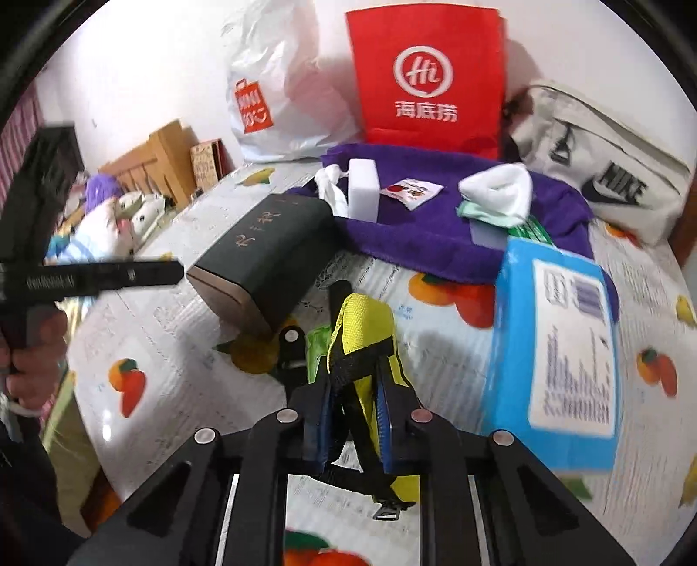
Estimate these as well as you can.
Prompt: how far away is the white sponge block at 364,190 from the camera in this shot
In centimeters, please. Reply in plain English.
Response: I'd say 24.8 centimetres.

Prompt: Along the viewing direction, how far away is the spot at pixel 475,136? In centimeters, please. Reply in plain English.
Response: 31.7 centimetres from the camera.

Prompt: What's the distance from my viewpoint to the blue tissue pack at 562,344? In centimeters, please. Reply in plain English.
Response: It's 11.7 centimetres away.

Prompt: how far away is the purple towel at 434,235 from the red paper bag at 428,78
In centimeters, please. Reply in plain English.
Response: It comes to 27.2 centimetres.

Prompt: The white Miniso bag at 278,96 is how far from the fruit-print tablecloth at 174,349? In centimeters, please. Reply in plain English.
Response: About 38.1 centimetres.

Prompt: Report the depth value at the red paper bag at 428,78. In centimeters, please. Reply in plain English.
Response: Around 27.9 centimetres.

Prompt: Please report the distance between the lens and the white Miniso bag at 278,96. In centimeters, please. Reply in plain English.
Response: It's roughly 31.9 centimetres from the lens.

